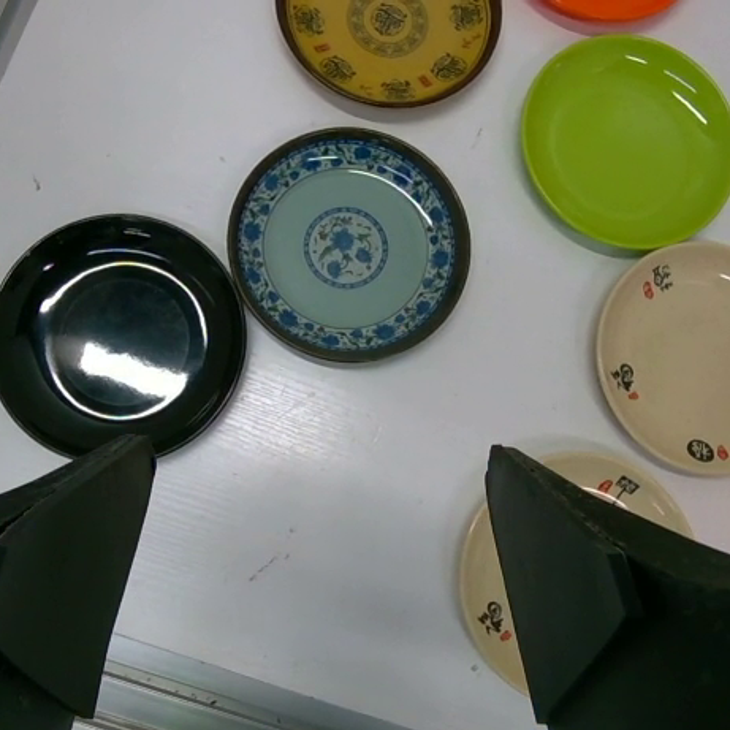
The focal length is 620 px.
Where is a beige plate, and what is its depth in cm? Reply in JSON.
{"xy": [708, 352], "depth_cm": 41.0}
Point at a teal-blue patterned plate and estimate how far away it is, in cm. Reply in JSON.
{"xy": [349, 236], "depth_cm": 39.7}
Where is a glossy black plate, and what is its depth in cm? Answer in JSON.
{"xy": [116, 339], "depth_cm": 37.4}
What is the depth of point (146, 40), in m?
0.404
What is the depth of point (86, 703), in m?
0.114
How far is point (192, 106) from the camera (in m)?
0.401
